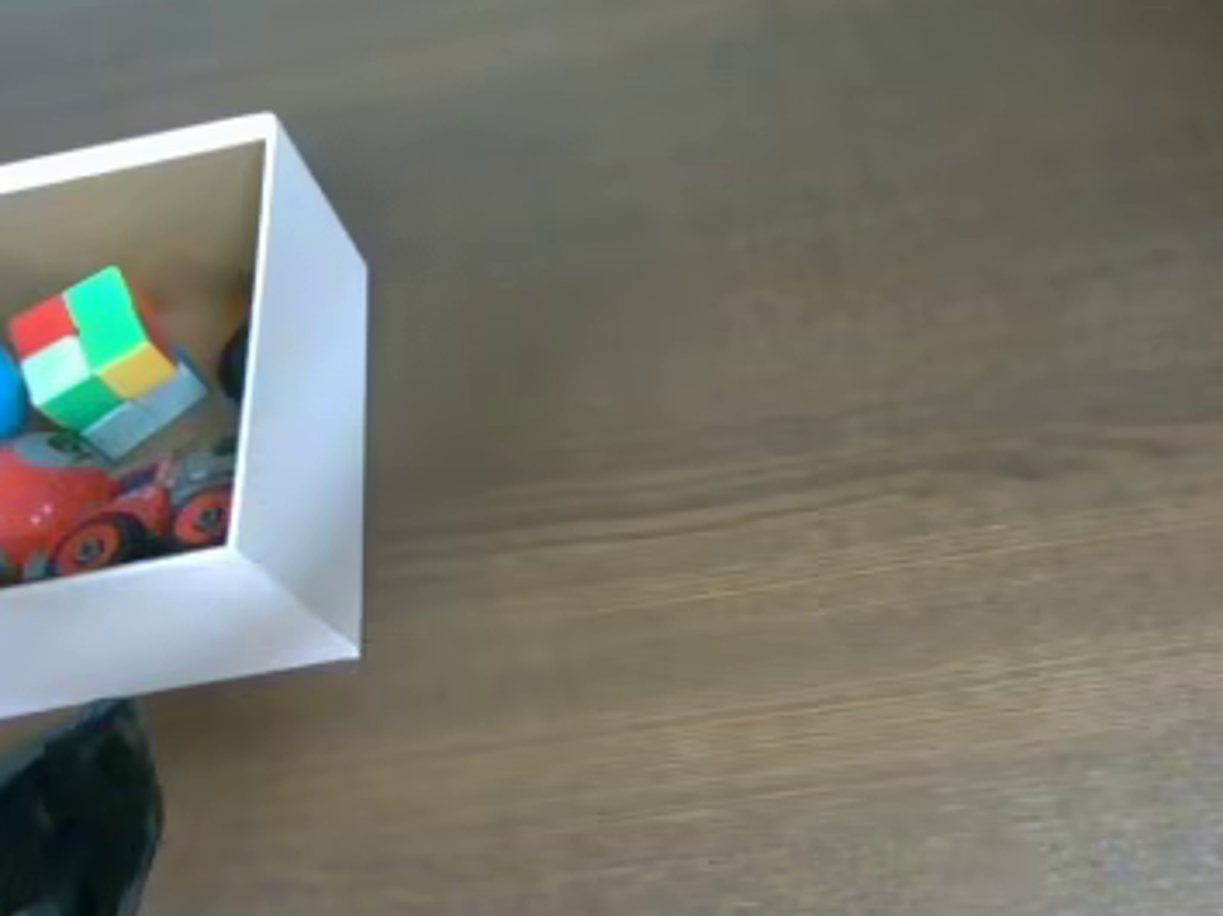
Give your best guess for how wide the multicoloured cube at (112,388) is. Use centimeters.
Width-wise, the multicoloured cube at (112,388) comes in at 5.2 centimeters.
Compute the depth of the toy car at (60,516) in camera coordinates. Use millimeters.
Relative to the camera, the toy car at (60,516) sits at a depth of 413 millimeters.
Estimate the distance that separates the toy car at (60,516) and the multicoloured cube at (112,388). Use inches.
The vector from the toy car at (60,516) to the multicoloured cube at (112,388) has a length of 2.4 inches.
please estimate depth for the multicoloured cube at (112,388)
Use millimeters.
The distance between the lens and the multicoloured cube at (112,388) is 455 millimeters.
